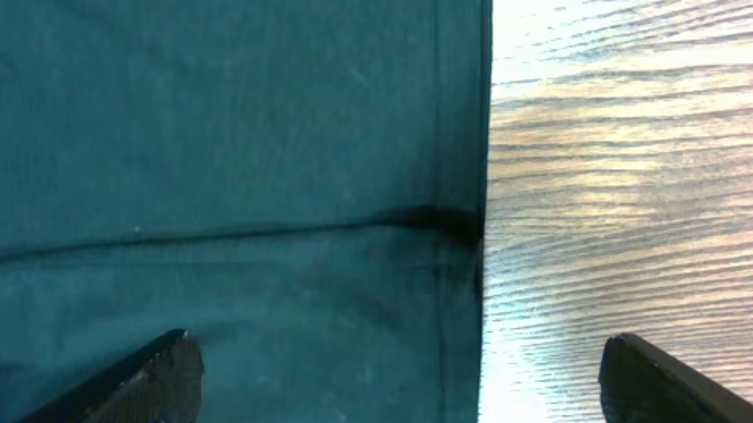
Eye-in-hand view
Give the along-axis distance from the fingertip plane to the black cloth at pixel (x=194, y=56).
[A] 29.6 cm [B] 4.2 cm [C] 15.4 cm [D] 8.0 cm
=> C
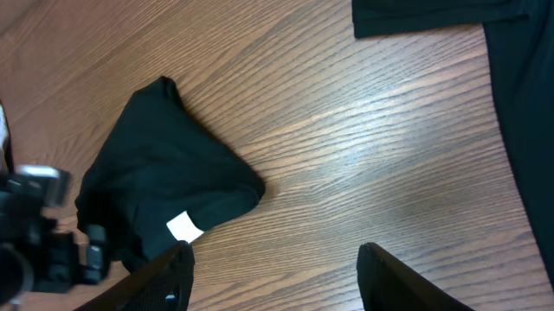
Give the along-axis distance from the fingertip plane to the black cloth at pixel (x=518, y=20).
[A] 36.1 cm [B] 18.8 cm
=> B
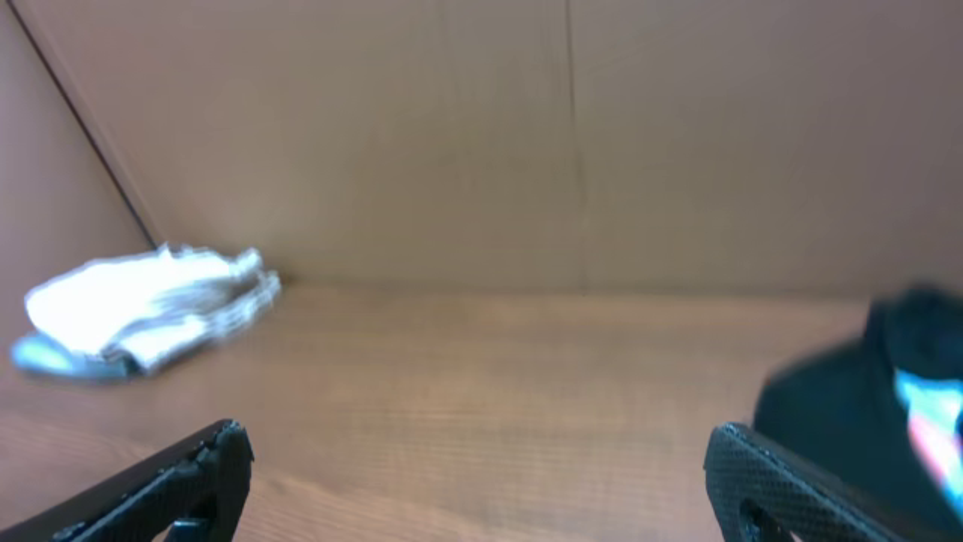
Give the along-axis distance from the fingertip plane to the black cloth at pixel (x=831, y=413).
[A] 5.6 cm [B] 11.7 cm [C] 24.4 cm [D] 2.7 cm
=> C
